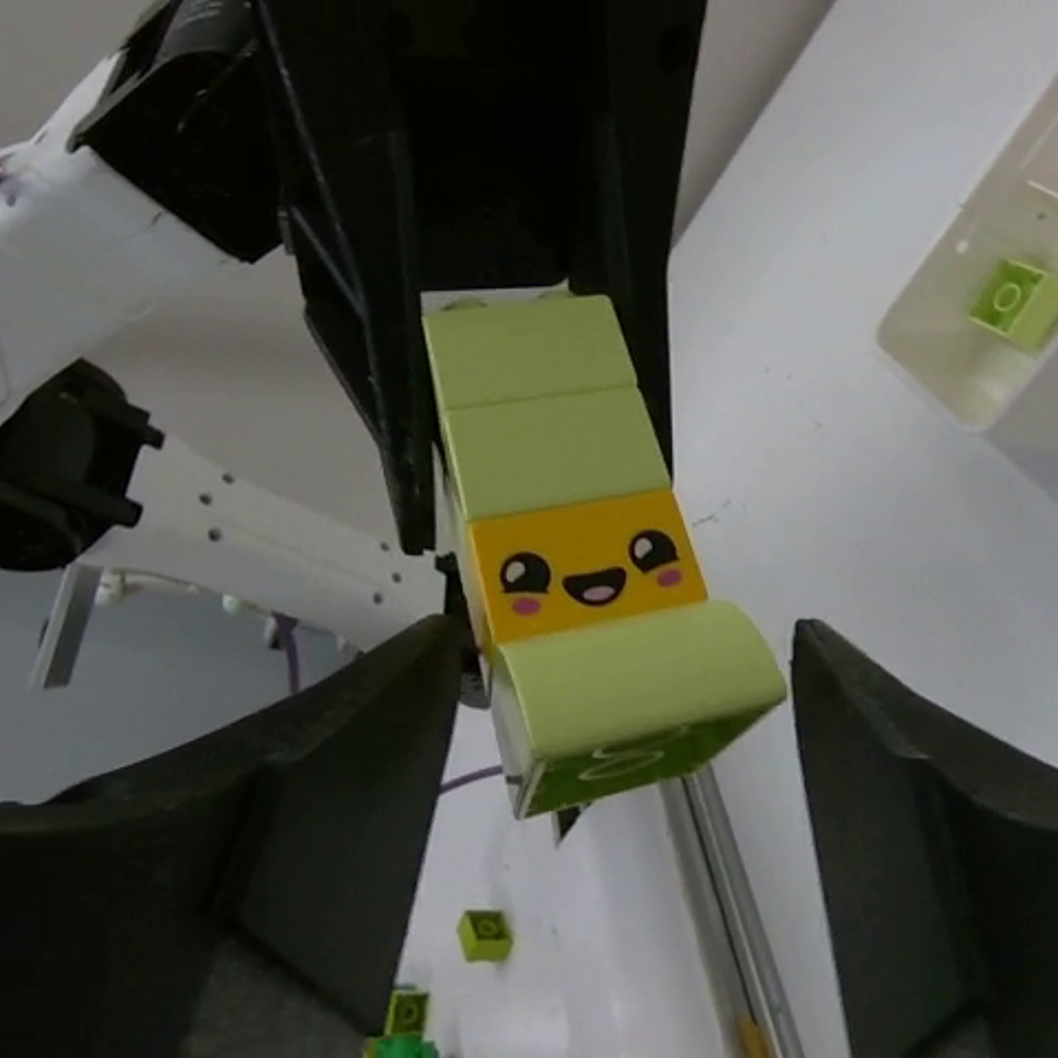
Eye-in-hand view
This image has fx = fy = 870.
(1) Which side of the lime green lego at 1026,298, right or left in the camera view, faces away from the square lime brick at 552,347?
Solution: Right.
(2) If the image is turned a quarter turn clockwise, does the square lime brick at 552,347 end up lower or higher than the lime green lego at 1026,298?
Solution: Higher.
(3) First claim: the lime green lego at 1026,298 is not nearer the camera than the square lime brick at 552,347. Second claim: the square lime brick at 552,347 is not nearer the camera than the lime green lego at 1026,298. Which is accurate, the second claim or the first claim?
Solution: The first claim.
